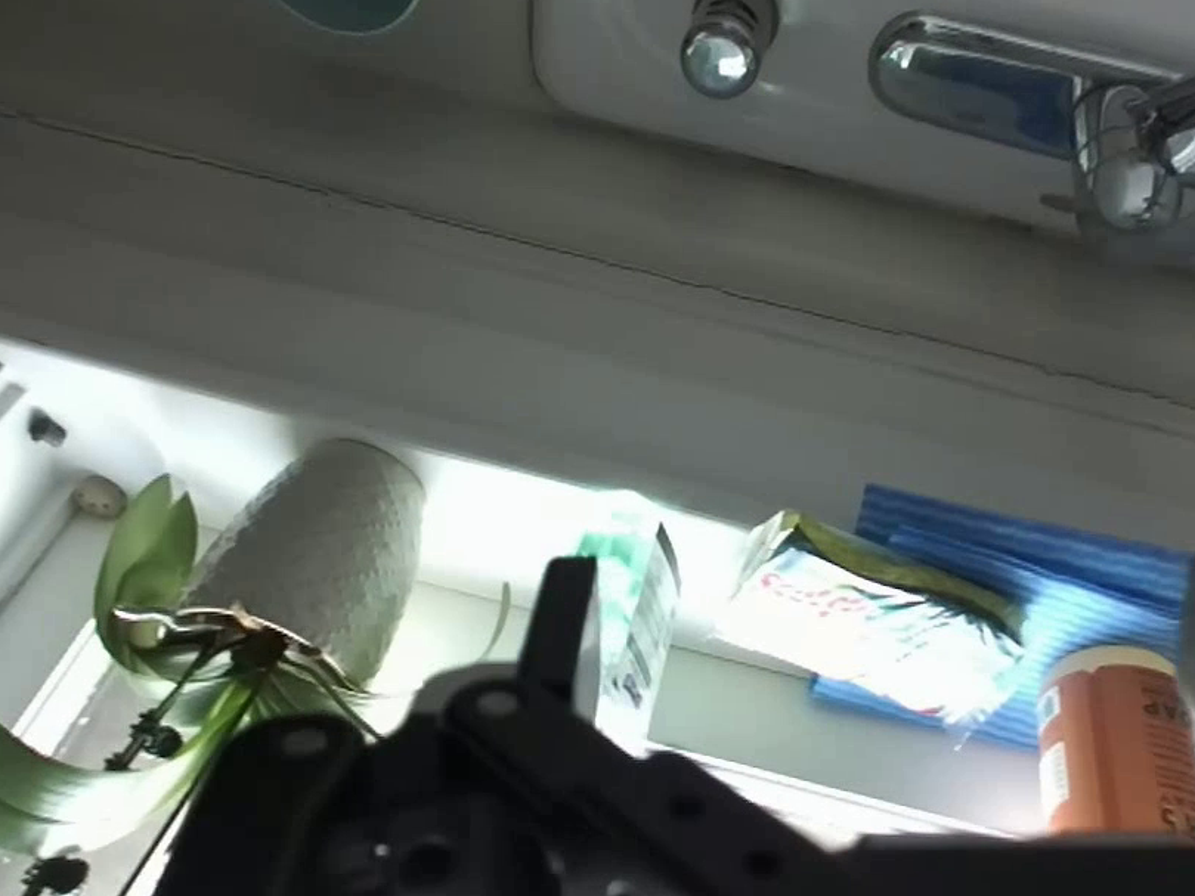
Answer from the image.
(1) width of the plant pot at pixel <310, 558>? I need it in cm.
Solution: ~7.5 cm
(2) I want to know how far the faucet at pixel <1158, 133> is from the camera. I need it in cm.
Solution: ~50.0 cm
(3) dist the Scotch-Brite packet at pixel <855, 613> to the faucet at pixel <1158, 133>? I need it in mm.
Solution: ~264 mm
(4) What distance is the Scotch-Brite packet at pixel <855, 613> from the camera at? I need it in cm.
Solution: ~45.8 cm
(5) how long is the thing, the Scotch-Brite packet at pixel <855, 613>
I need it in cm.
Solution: ~12.6 cm
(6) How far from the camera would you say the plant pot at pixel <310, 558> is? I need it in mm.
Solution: ~428 mm
